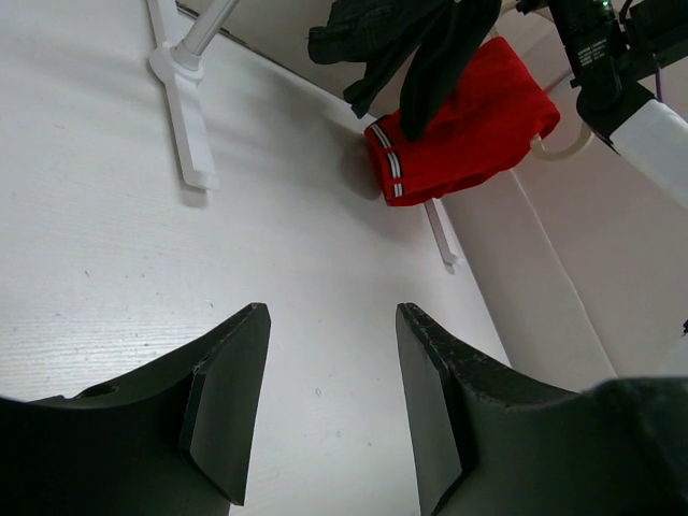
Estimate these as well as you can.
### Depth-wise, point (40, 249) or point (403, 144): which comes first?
point (40, 249)

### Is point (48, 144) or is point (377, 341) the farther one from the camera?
point (377, 341)

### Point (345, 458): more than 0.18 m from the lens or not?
yes

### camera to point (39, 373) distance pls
0.279 m

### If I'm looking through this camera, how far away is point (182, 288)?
0.383 m

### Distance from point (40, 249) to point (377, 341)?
0.368 m

